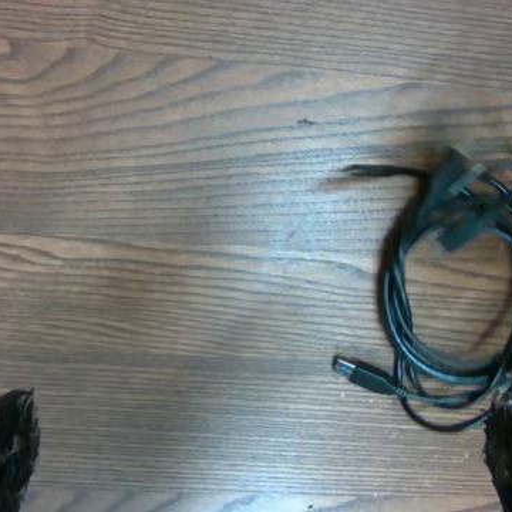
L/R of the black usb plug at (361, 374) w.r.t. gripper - right
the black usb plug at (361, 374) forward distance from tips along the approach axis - 6.7 in
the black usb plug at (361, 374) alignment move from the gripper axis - right 2.4 in, down 5.3 in
